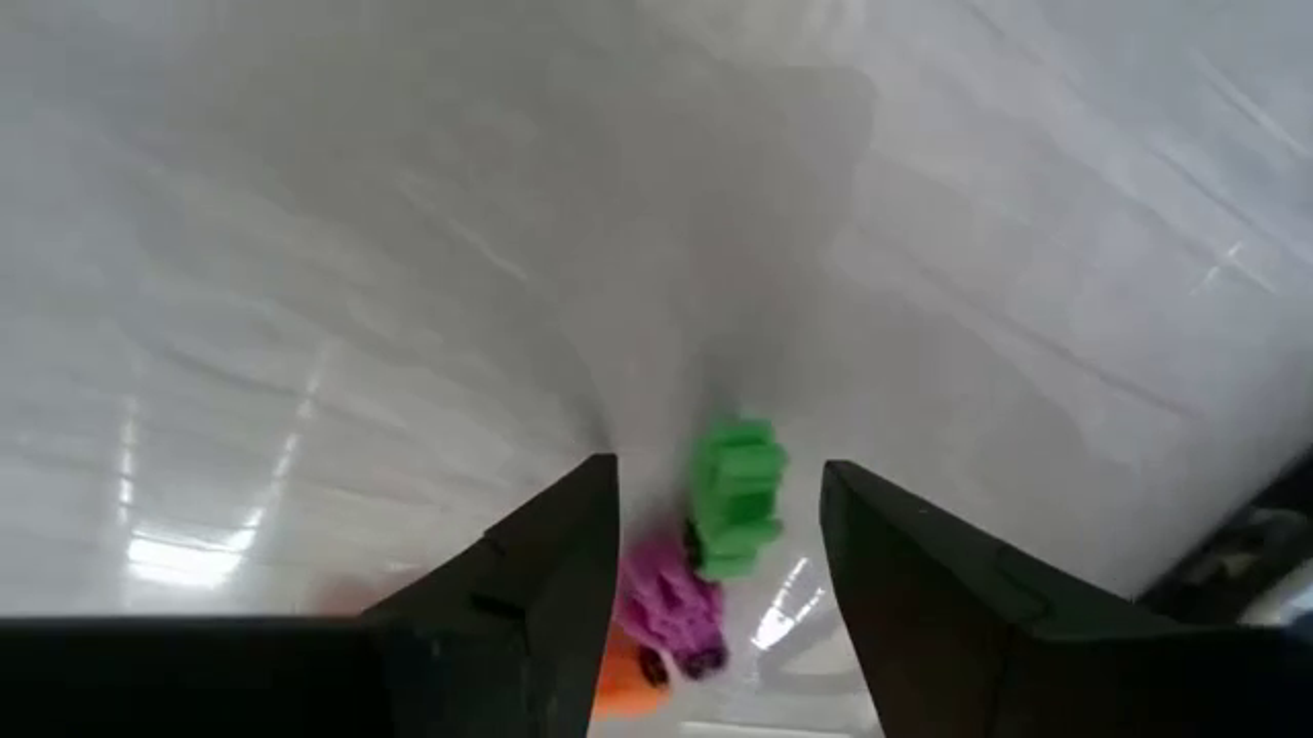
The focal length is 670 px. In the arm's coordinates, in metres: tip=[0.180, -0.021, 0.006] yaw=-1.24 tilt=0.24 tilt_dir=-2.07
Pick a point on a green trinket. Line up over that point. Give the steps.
Green trinket: pixel (737, 493)
Spot straight below the gripper: (724, 484)
Error right in the image ≈ 0.002 m
Error up in the image ≈ -0.002 m
Image right, in the arm's axes = (cos(yaw), sin(yaw)) = (cos(-1.24), sin(-1.24)) = (0.325, -0.946)
Image up, in the arm's axes = (-sin(yaw), cos(yaw)) = (0.946, 0.325)
Move = error right × image right + error up × image up = 0.002 × (0.325, -0.946) + (-0.002) × (0.946, 0.325) = (-0.001, -0.003) m
Target = tip + move = (0.180, -0.021) + (-0.001, -0.003) = (0.179, -0.024) m
Length of the move = √((-0.001)² + (-0.003)²) = 0.003 m
Lined up already (within 0.02 m)? 0.003 < 0.02, so yes
